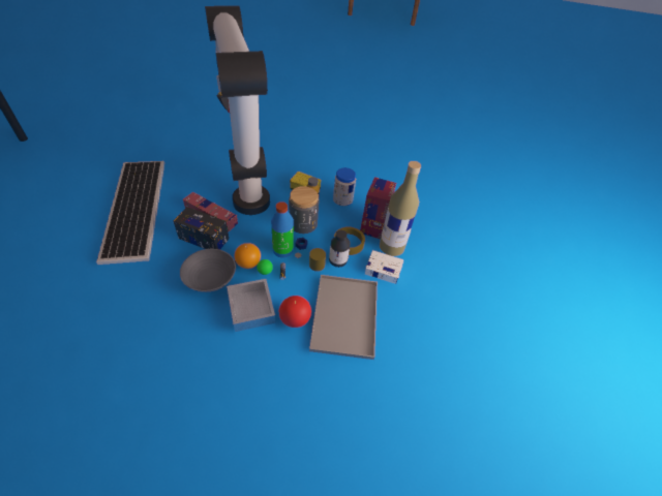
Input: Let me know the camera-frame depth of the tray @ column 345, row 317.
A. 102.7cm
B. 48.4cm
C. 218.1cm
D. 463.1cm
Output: A.
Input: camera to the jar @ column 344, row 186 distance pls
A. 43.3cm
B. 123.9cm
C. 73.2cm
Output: B.
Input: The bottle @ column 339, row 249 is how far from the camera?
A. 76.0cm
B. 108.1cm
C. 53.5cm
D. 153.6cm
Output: B.
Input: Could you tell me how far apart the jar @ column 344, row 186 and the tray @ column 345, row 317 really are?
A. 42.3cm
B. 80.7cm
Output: A.
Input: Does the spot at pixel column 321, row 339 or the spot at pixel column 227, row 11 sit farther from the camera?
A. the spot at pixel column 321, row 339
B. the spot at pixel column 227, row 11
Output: B.
